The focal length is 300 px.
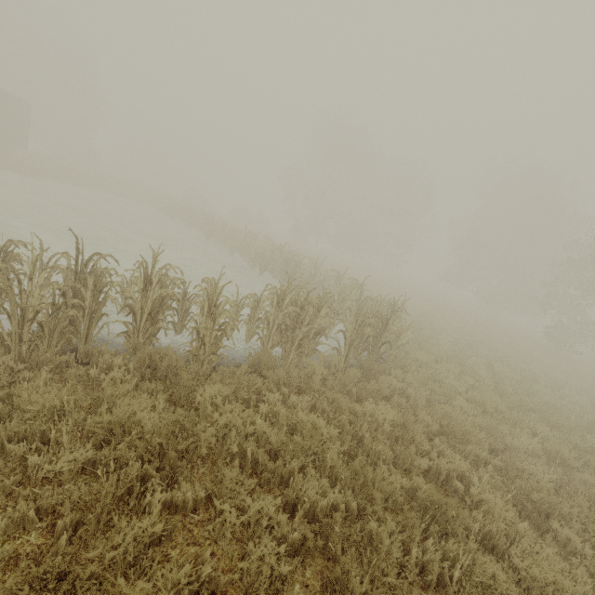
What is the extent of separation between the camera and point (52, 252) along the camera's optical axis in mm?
10562

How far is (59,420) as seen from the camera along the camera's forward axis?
3.73m

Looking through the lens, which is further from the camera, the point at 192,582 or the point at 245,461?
the point at 245,461

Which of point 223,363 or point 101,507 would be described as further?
point 223,363

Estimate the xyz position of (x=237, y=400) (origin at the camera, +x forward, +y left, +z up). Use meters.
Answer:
(5.04, 1.02, -1.74)

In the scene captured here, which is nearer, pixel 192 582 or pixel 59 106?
pixel 192 582

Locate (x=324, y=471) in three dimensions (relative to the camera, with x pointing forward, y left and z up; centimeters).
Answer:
(411, -38, -241)

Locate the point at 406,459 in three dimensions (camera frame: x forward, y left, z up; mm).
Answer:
(4922, -1807, -2684)

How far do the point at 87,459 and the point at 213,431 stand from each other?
1.31 meters

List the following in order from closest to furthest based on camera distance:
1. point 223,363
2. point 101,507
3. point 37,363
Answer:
point 101,507 → point 37,363 → point 223,363

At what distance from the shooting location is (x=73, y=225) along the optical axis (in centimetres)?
1512

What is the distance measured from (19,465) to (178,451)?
1.54m

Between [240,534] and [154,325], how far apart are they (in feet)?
11.2

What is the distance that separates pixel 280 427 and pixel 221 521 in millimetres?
1605

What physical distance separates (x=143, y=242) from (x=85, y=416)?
1427 cm

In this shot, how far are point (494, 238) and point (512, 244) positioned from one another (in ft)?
7.61

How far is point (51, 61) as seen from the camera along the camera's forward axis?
3397cm

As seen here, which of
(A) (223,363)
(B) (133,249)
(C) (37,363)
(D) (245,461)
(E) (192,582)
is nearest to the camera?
(E) (192,582)

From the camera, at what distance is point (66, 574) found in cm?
241
